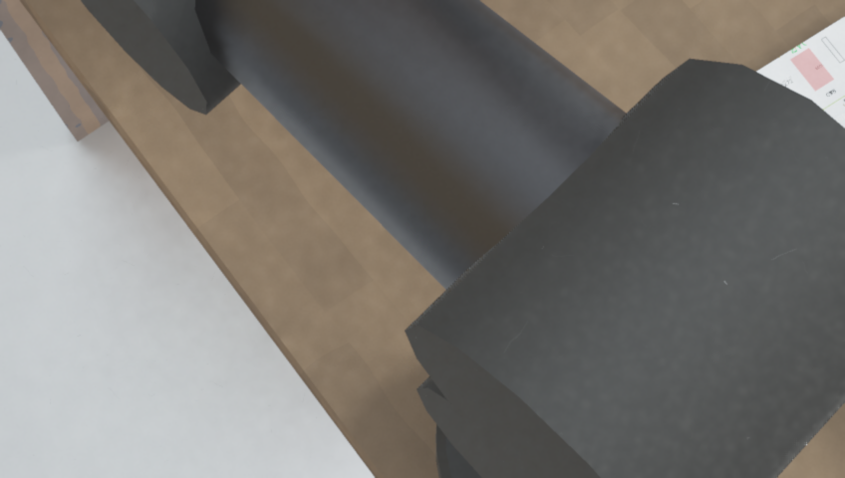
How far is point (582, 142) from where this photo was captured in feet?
1.211

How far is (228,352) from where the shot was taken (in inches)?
50.00

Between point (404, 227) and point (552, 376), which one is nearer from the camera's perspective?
point (552, 376)

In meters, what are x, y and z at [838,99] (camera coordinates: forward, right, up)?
(0.617, 0.198, 0.067)

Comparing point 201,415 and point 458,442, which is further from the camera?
point 201,415

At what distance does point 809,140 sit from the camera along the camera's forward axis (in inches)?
13.24

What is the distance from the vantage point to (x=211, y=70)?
49.1 cm

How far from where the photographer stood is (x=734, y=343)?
0.323 metres

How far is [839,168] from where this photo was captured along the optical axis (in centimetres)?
33.4

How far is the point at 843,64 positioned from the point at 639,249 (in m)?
0.339

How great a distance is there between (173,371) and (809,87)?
0.799 m

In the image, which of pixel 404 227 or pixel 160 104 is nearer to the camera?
pixel 404 227

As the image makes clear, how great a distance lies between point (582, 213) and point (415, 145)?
0.225 feet

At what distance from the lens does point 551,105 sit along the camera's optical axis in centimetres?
38.2

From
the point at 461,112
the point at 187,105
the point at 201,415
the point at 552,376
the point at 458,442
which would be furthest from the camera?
the point at 201,415

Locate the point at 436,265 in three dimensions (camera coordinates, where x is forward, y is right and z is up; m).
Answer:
(0.395, 0.004, -0.008)

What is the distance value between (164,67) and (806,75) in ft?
1.001

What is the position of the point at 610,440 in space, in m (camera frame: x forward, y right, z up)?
(0.313, 0.045, -0.049)

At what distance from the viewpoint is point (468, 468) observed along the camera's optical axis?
0.557 meters

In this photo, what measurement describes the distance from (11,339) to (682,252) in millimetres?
1060

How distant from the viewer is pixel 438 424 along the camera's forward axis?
46.3 cm

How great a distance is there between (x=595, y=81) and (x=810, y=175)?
1.058 ft

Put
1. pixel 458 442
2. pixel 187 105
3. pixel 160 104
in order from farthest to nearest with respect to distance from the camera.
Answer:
pixel 160 104, pixel 187 105, pixel 458 442
